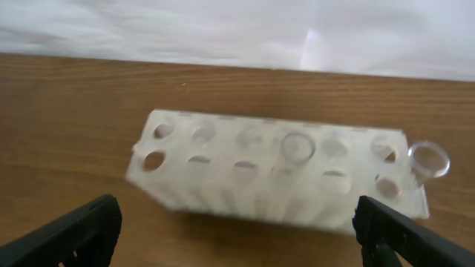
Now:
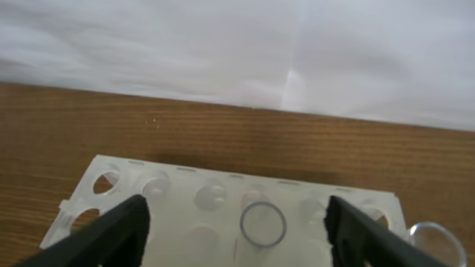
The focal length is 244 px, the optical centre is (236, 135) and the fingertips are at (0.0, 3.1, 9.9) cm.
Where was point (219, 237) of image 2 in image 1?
[258, 167]
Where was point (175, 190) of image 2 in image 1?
[219, 134]
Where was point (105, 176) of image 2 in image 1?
[160, 127]
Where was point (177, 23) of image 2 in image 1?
out of view
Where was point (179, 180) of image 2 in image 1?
[222, 127]
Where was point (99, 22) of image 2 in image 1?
out of view
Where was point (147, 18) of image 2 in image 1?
out of view
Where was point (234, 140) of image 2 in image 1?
[257, 99]
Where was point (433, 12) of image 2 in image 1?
out of view
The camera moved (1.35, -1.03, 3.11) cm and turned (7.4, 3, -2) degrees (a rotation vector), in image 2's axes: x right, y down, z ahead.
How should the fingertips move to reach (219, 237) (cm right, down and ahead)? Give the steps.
In image 1: (258, 167)
Lens distortion: small
With the camera's turn undone = (258, 167) rotated by (-7.4, -3, 2) degrees = (244, 200)
Disparity in y = 200 - 237 = -37 px
Pixels from centre = 200 - 135 = 65 px
Depth = (focal length * move down - pixels from centre * move ahead) / disparity = (244 * (-1.03) - 65 * 3.11) / (-37) = (-251.32 - 202.15) / (-37) = -453.47 / (-37) = 12.3 cm
Right of the camera = (x - centre x) * depth / focal length = (219 - 236) * 12.3 / 244 = -0.9 cm
Down from the camera = (y - centre y) * depth / focal length = (237 - 135) * 12.3 / 244 = 5.1 cm
From the fingertips = (right, down, depth) - fingertips = (-0.9, 5.1, 12.3) - (0.0, 3.1, 9.9) = (-0.9, 2.0, 2.4) cm
Between the fingers? no
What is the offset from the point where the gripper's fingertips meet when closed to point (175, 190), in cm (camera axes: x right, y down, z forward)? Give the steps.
In image 1: (219, 134)
Lens distortion: small
With the camera's turn undone = (219, 134) rotated by (-7.4, -3, 2) degrees = (205, 165)
Disparity in x = 205 - 175 = 30 px
Pixels from centre = 205 - 236 = -31 px
Depth = (focal length * move right - pixels from centre * move ahead) / disparity = (244 * 1.35 - (-31) * 3.11) / 30 = (329.4 - (-96.41)) / 30 = 425.81 / 30 = 14.2 cm
Right of the camera = (x - centre x) * depth / focal length = (175 - 236) * 14.2 / 244 = -3.5 cm
Down from the camera = (y - centre y) * depth / focal length = (190 - 135) * 14.2 / 244 = 3.2 cm
From the fingertips = (right, down, depth) - fingertips = (-3.5, 3.2, 14.2) - (0.0, 3.1, 9.9) = (-3.5, 0.1, 4.3) cm
Between the fingers? no
